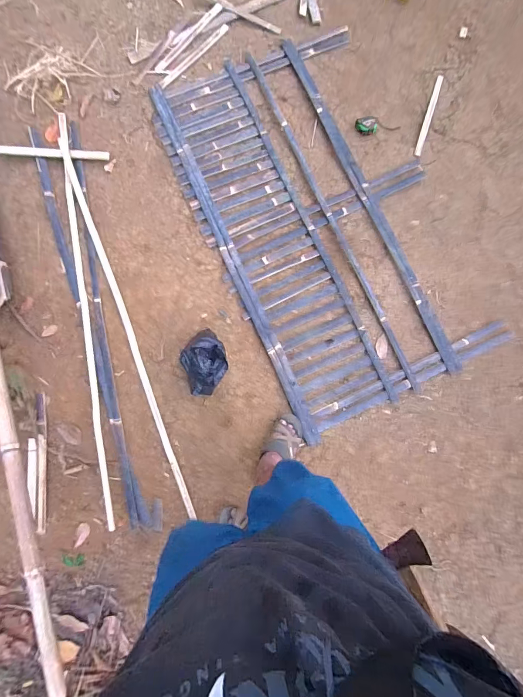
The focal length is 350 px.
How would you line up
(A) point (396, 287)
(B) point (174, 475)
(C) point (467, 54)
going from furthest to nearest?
(C) point (467, 54)
(A) point (396, 287)
(B) point (174, 475)

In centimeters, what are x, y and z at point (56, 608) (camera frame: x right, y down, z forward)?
(-68.9, 87.4, 116.6)

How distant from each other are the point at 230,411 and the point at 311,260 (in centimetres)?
64.1

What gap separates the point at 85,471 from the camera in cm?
121.2

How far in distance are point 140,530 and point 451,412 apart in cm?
118.5

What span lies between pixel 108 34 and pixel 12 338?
127.0 centimetres

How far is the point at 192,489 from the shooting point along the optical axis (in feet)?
3.927

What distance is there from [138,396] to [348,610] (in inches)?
42.84

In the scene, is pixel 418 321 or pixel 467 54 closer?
pixel 418 321

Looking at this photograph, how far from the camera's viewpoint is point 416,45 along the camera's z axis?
148.7cm

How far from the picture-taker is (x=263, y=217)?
4.390 ft

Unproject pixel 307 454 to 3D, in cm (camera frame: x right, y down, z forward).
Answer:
(16.3, 37.5, 122.6)

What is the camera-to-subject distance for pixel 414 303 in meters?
1.301

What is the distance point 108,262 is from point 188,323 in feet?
1.205

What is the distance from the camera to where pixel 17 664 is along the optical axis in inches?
45.14

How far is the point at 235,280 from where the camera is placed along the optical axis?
4.256ft

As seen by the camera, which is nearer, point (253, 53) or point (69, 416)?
point (69, 416)

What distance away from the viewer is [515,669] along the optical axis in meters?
1.098

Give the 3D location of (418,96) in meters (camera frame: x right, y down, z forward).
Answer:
(0.656, -1.053, 1.449)

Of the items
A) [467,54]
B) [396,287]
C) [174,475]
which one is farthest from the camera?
[467,54]

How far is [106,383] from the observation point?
121.6 centimetres

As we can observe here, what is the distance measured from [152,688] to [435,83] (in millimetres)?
1986

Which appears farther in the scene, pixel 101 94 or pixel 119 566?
pixel 101 94
